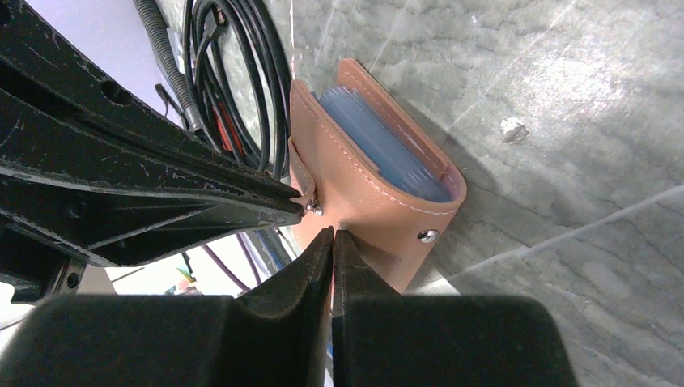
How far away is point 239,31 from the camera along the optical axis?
192 mm

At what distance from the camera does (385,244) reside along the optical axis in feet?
0.40

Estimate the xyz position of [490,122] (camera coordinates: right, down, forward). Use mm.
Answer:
(39, -18, 90)

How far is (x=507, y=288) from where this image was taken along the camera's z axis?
10.7cm

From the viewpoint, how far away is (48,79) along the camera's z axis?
10.0 cm

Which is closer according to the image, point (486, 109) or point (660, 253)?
point (660, 253)

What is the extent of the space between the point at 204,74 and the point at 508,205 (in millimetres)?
269

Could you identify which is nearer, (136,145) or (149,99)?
(136,145)

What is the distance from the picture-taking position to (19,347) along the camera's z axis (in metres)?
0.03

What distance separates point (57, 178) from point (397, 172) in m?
0.10

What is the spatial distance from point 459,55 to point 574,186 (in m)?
0.04

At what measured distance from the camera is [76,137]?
0.10 metres

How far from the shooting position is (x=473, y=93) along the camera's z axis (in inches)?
3.60

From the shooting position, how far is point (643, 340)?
0.08 m

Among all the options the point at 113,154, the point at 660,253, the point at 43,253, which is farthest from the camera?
the point at 43,253

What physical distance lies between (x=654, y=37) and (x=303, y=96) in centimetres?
9.9

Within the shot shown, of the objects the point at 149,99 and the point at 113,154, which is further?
the point at 149,99

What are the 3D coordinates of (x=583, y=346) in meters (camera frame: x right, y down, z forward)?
(0.064, 0.041, 0.092)

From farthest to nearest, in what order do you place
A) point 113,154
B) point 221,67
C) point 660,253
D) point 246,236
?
1. point 246,236
2. point 221,67
3. point 113,154
4. point 660,253

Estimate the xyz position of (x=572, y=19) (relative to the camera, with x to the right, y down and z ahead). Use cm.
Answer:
(4.4, -3.3, 6.6)

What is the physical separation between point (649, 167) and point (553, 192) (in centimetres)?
2.0

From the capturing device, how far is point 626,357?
0.08 meters
